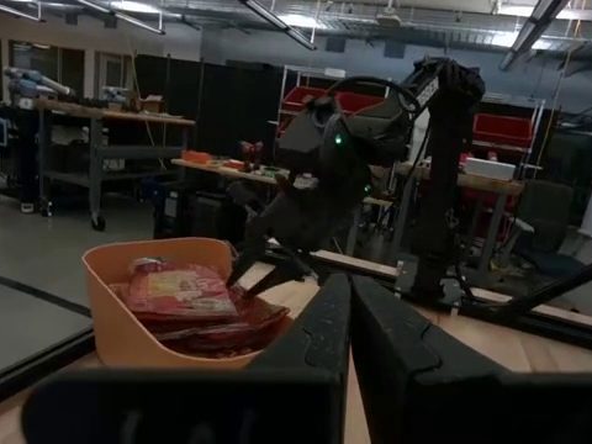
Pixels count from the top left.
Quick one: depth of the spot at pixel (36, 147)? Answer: 11.7 ft
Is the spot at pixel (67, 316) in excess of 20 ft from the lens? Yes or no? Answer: no
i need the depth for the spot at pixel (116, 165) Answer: 12.1 ft
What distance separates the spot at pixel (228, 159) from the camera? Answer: 11.5 ft
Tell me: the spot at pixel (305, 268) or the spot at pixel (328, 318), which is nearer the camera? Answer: the spot at pixel (328, 318)
